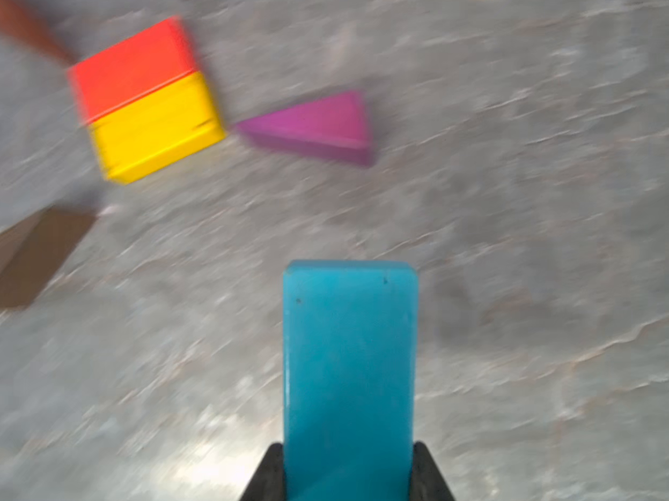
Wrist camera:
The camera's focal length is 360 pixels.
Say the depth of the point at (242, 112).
19.4 centimeters
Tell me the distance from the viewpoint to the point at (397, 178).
18.3 centimeters
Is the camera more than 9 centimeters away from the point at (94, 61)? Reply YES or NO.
YES
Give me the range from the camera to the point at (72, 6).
20.9 centimeters
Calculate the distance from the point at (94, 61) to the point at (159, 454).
19.2 centimeters
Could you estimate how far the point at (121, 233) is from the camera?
19.7 centimeters
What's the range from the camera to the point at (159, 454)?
18.6 centimeters
